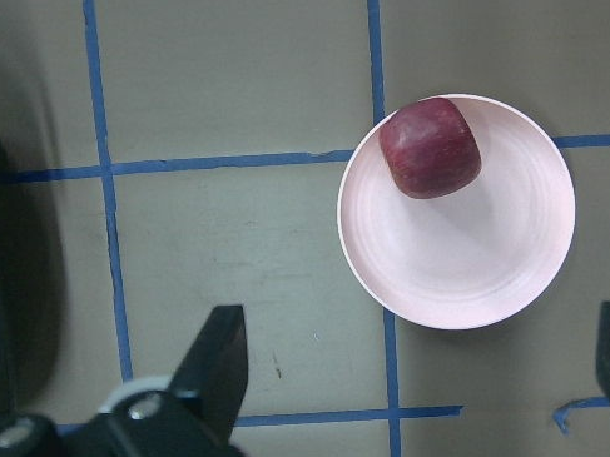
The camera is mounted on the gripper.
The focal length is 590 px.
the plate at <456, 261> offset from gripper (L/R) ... Right: 4.9 cm
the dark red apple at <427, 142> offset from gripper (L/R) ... Right: 1.8 cm
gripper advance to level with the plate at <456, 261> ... 34.0 cm
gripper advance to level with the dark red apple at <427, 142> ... 27.5 cm
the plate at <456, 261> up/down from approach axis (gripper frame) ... Down: 10.7 cm
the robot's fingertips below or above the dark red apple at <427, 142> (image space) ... Below
